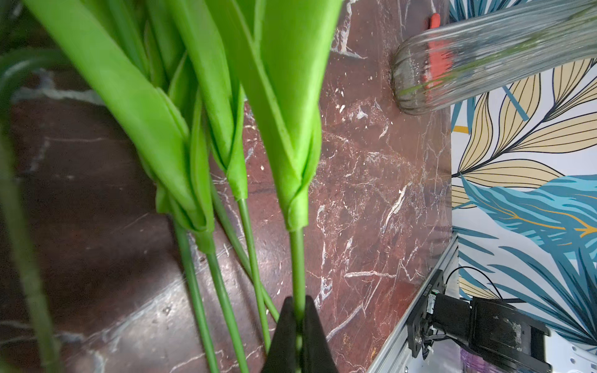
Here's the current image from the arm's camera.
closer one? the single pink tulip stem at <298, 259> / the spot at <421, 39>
single pink tulip stem at <298, 259>
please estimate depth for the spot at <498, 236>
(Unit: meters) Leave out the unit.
0.574
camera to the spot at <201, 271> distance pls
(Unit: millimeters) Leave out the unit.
127
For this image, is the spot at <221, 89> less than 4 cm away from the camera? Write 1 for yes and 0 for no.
0
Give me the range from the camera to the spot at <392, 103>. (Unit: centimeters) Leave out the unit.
30.8
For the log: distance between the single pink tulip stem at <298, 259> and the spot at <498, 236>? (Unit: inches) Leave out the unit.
29.7
